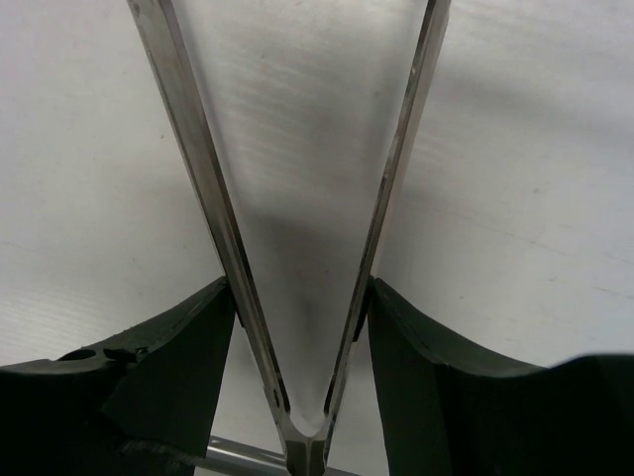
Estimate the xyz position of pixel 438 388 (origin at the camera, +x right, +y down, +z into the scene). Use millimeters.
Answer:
(20, 24, 64)

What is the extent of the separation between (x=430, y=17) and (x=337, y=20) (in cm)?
2.7

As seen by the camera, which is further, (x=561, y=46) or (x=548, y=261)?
(x=548, y=261)

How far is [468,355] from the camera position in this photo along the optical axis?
3.06 inches

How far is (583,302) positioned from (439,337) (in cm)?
10.2

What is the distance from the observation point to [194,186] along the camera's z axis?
144 millimetres

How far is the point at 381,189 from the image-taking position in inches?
5.47

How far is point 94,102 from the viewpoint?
5.23 inches

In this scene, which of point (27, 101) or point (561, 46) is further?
point (27, 101)

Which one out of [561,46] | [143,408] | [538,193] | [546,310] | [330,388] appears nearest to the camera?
[143,408]

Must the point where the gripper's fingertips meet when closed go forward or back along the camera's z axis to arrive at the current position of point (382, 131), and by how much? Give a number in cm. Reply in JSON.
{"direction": "back", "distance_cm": 2.0}

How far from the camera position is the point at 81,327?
18.6cm

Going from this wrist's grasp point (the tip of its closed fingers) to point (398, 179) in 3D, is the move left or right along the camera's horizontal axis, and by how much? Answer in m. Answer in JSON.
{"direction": "right", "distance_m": 0.035}

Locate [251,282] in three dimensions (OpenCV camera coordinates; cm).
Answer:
(-2.8, 1.6, 16.4)

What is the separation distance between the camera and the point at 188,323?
0.098 m

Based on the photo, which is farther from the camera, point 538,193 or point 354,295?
point 354,295

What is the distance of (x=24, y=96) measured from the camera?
134mm

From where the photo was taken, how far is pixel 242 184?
5.63 inches

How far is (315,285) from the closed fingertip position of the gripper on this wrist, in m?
0.014

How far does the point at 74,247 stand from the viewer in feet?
0.536

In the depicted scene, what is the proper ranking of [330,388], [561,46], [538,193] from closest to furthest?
[561,46], [538,193], [330,388]

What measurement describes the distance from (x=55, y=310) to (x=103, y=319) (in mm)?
23

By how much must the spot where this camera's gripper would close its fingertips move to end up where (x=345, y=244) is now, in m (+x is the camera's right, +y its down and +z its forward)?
(0.017, -0.016, 0.002)

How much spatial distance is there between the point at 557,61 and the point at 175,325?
13.1 cm

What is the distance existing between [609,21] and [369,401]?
0.570 feet

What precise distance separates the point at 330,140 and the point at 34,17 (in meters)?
0.101

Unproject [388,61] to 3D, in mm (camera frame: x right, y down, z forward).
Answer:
(22, -56, 119)
